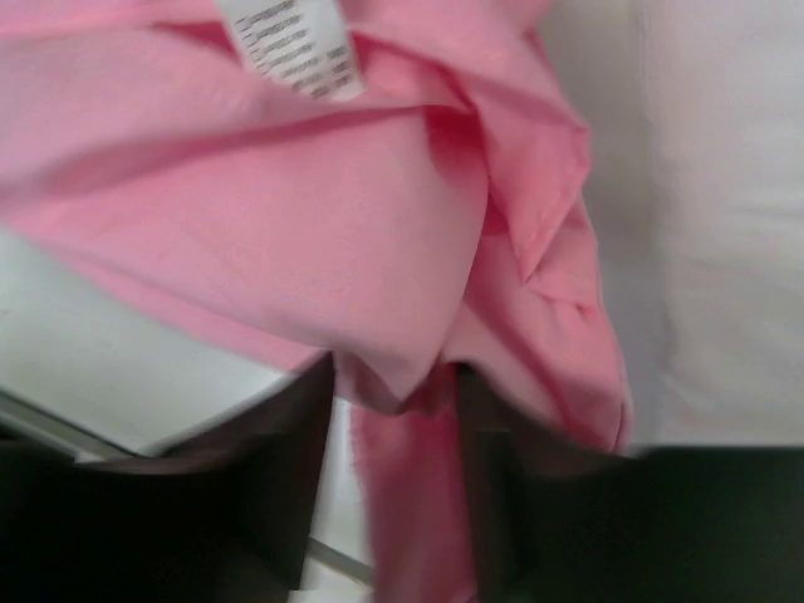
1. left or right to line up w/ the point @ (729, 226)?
right
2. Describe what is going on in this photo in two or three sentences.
A dark two-fingered gripper reaches in from the bottom of the view and appears to be pinching a piece of pink fabric with a white printed tag. The fabric is bunched up over a pale surface, with something white and soft-looking along the right side.
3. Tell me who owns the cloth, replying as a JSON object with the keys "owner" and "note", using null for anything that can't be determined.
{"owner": null, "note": "The photo doesn't show who owns the cloth."}
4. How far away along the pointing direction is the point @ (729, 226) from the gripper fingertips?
approximately 0.144 m
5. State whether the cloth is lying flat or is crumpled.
The cloth is crumpled, with several folds and creases.
